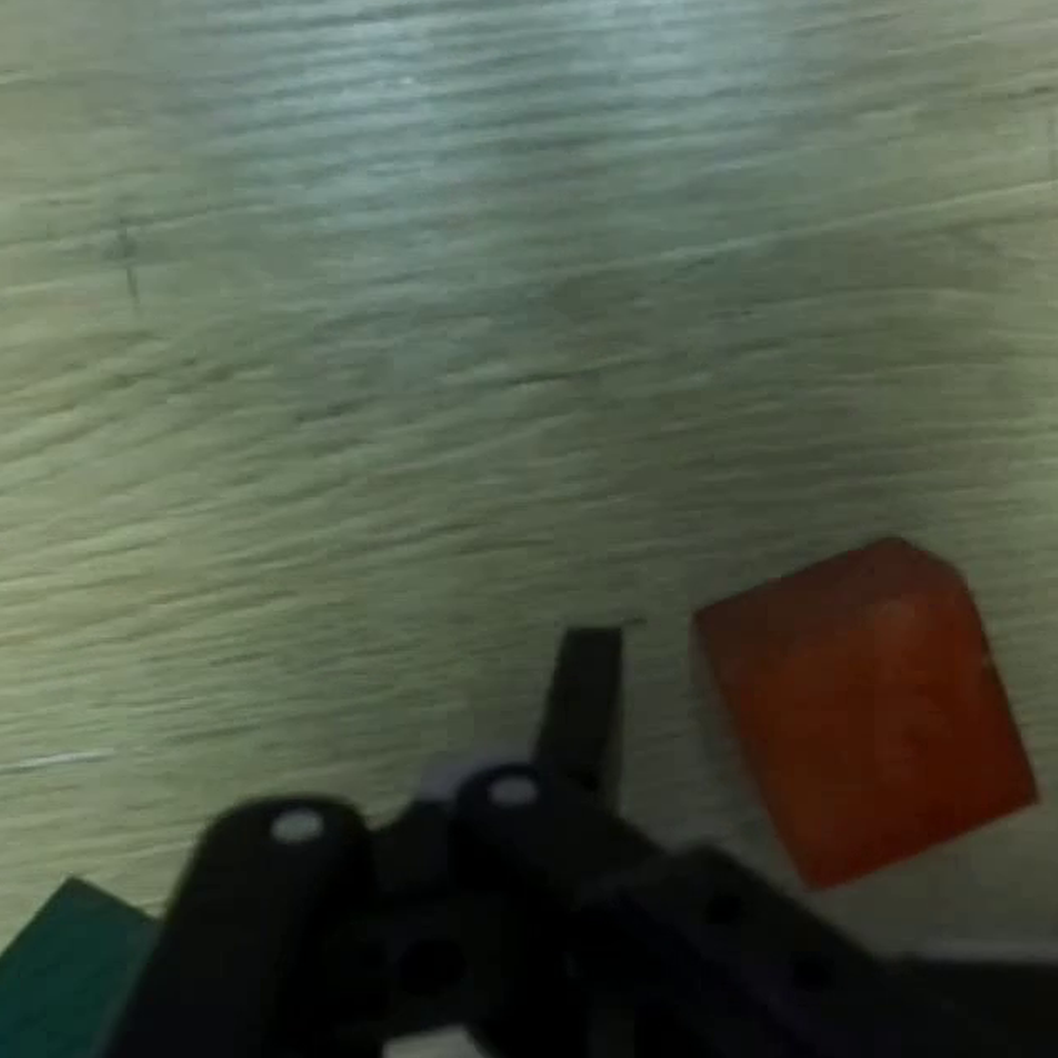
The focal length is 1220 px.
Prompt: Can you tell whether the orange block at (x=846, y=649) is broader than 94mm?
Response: No.

